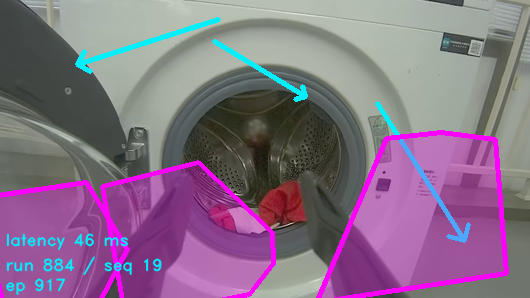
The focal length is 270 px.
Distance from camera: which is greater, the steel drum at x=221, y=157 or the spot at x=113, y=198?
the steel drum at x=221, y=157

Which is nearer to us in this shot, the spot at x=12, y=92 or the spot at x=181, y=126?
the spot at x=12, y=92

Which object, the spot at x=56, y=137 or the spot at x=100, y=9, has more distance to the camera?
the spot at x=100, y=9

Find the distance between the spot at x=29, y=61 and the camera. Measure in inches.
8.7 in

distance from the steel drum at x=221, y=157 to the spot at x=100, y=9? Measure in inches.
21.1 in

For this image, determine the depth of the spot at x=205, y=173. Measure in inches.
33.1 in

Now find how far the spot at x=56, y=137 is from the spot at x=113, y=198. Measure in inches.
3.0 in

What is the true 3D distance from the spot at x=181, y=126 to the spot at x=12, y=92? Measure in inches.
8.6 in

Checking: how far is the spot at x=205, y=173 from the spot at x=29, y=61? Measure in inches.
25.2 in

